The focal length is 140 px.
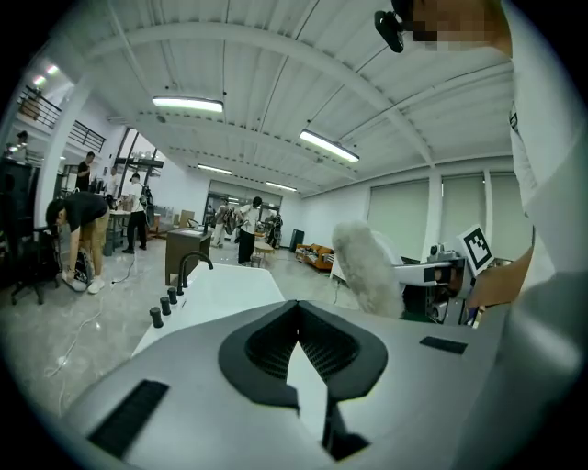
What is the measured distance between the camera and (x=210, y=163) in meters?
3.86

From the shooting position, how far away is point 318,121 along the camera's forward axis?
189.9 centimetres

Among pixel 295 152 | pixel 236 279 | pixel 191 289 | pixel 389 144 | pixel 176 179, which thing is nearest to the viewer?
pixel 191 289

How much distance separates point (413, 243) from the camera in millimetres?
2170

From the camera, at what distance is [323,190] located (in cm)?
483.8

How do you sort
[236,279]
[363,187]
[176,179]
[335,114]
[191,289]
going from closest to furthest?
[191,289], [236,279], [335,114], [363,187], [176,179]

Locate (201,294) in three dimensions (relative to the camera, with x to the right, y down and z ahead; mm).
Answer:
(-632, 419, 791)

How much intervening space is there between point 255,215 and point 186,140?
284.9 centimetres

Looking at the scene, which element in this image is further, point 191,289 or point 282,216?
point 282,216

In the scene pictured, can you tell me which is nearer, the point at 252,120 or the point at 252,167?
the point at 252,120

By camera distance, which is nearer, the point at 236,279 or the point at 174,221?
the point at 236,279

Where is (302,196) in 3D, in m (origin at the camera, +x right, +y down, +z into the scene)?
(0.310, -1.448, 5.508)

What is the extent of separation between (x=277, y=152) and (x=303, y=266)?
10.478 feet

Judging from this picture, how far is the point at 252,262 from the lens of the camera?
3045mm

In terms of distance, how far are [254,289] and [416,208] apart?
10.136 feet

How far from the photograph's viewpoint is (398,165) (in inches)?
89.77

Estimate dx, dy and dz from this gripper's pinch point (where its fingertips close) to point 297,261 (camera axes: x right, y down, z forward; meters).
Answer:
(0.062, 0.876, 4.323)

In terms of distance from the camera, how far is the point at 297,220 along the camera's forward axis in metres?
5.50

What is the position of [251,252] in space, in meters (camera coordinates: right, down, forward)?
(-1.000, 0.466, 3.072)

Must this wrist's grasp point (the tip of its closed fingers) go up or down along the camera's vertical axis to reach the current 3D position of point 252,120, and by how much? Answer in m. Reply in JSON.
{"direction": "up", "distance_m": 2.087}

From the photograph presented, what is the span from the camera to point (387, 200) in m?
2.83

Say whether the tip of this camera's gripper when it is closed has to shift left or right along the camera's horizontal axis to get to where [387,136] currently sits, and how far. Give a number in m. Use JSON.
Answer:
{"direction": "right", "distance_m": 1.492}

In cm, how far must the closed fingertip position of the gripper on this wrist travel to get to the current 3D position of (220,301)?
97.3

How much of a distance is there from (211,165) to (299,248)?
13.353 ft

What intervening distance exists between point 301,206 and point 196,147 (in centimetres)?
411.9

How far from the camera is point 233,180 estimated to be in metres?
4.57

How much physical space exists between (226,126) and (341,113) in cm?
208.4
